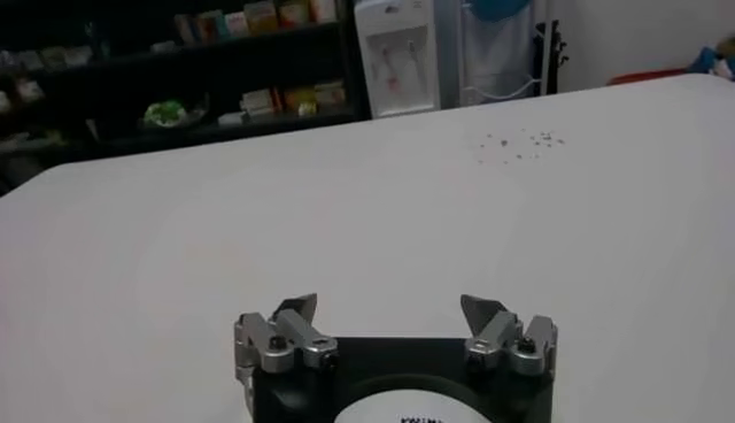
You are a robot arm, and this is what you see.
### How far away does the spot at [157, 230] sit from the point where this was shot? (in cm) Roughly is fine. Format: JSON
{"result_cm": 48}

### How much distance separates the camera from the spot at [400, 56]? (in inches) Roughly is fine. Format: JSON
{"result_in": 60}

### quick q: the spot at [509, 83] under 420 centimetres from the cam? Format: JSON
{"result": true}

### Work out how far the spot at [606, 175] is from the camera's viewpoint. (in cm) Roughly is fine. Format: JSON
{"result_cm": 41}

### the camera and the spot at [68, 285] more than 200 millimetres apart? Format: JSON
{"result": true}

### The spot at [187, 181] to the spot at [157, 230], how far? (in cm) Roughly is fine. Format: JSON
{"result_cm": 14}

